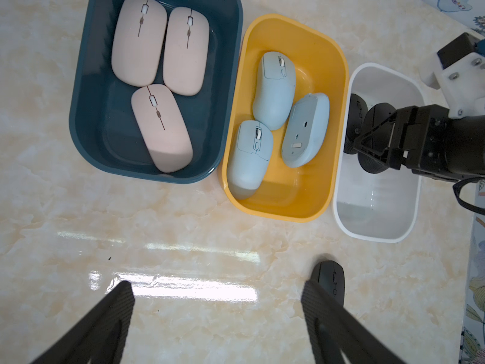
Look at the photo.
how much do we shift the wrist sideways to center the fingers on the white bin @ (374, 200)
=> 0.288m right
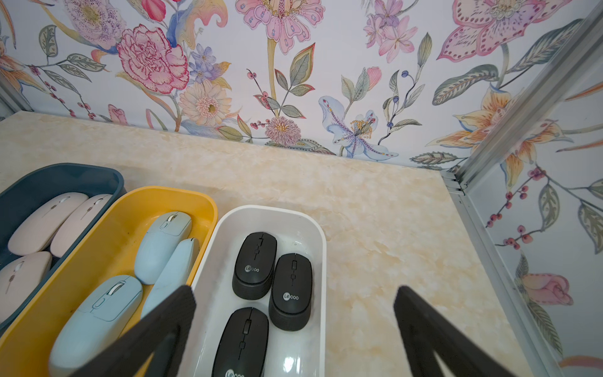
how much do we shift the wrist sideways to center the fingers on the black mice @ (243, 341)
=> 0.063m left
